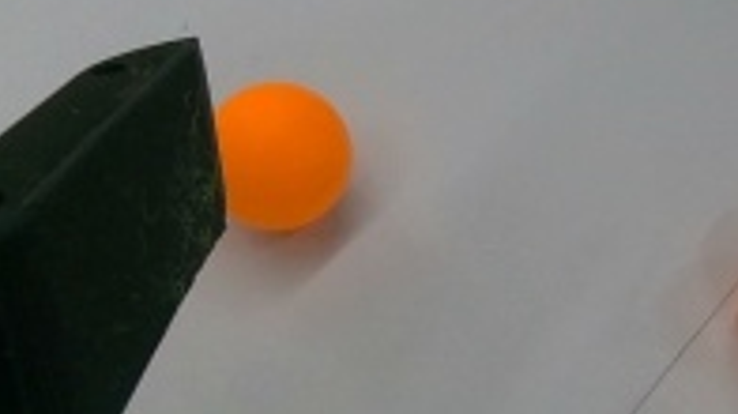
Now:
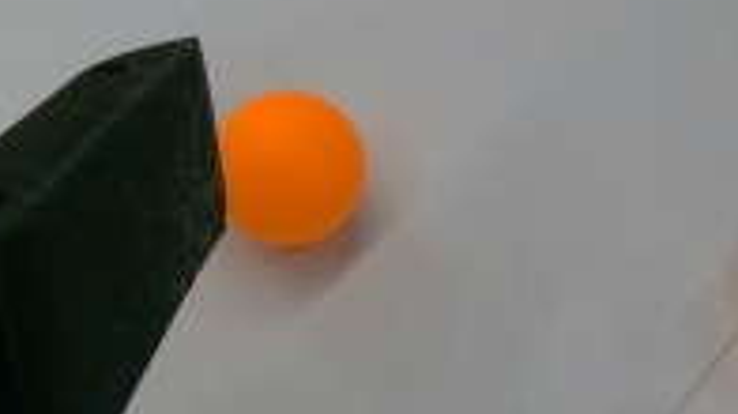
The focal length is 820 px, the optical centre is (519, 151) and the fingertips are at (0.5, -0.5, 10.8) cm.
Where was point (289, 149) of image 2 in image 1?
[275, 138]
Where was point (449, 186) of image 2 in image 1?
[433, 176]
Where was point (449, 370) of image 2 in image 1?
[432, 353]
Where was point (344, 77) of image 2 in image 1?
[332, 73]
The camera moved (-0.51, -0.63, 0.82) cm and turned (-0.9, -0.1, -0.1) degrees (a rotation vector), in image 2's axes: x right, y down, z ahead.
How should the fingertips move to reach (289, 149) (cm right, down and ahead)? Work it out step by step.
Same point in image 1: (275, 138)
Lens distortion: small
Corrected for the turn = (275, 138) rotated by (0.9, 0.1, 0.1) degrees = (276, 125)
Parallax in y = 125 − 149 = -24 px
Pixels from centre = 125 − 151 = -26 px
Depth = (focal length × move down − pixels from centre × move ahead) / parallax = (820 × (-0.63) − (-26) × 0.82) / (-24) = (-516.6 − (-21.32)) / (-24) = -495.28 / (-24) = 20.6 cm
Right of the camera = (x − centre x) × depth / focal length = (289 − 519) × 20.6 / 820 = -5.8 cm
Down from the camera = (y − centre y) × depth / focal length = (149 − 151) × 20.6 / 820 = -0.1 cm
From the fingertips = (right, down, depth) − fingertips = (-5.8, -0.1, 20.6) − (0.5, -0.5, 10.8) = (-6.3, 0.4, 9.8) cm
Between the fingers? no
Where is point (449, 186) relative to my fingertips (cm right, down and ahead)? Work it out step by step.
Same point in image 1: (433, 176)
Lens distortion: small
Corrected for the turn = (433, 176) rotated by (0.9, 0.1, 0.1) degrees = (434, 163)
Parallax in y = 163 − 186 = -23 px
Pixels from centre = 163 − 151 = 12 px
Depth = (focal length × move down − pixels from centre × move ahead) / parallax = (820 × (-0.63) − 12 × 0.82) / (-23) = (-516.6 − 9.84) / (-23) = -526.44 / (-23) = 22.9 cm
Right of the camera = (x − centre x) × depth / focal length = (449 − 519) × 22.9 / 820 = -2.0 cm
Down from the camera = (y − centre y) × depth / focal length = (186 − 151) × 22.9 / 820 = 1.0 cm
From the fingertips = (right, down, depth) − fingertips = (-2.0, 1.0, 22.9) − (0.5, -0.5, 10.8) = (-2.5, 1.5, 12.1) cm
Between the fingers? no
